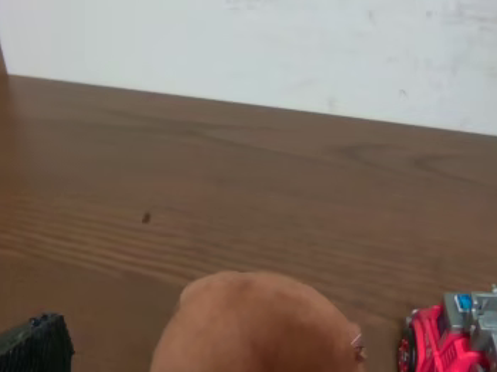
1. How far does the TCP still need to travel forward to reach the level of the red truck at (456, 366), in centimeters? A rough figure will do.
9
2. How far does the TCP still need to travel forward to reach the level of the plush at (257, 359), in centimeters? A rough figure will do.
7
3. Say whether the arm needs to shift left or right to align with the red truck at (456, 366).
right
